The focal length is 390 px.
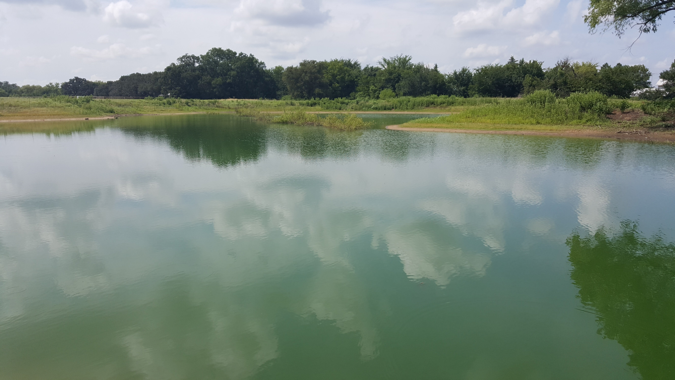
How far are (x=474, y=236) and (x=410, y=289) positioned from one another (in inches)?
102

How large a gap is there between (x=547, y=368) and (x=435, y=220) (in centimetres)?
448

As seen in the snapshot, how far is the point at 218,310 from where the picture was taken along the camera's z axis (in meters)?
5.11

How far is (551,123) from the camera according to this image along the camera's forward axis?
79.7 feet

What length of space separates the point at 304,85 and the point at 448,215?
62575mm

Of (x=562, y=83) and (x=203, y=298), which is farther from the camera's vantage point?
(x=562, y=83)

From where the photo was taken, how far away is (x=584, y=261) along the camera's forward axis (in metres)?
6.50

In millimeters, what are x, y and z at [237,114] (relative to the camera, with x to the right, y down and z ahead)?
(-11920, -9060, 46188)

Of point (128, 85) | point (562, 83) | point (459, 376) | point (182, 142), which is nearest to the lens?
point (459, 376)

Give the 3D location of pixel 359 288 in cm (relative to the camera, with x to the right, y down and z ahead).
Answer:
(33, 143, 562)

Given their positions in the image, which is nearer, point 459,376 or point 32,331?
point 459,376

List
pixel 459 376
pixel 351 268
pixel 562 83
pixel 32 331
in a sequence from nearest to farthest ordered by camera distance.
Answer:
pixel 459 376 < pixel 32 331 < pixel 351 268 < pixel 562 83

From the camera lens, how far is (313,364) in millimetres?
4141

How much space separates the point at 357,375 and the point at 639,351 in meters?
3.22

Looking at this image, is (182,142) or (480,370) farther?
(182,142)

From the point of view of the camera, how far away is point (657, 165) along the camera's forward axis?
44.4ft

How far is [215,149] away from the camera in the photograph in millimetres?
18672

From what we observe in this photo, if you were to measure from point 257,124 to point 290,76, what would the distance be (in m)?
37.1

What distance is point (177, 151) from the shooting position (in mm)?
18141

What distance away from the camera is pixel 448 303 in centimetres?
524

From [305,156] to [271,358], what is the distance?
41.7 feet

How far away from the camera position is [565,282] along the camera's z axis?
19.1 ft

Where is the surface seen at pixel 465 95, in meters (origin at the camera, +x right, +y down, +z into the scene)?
(18.65, -13.74, 56.41)
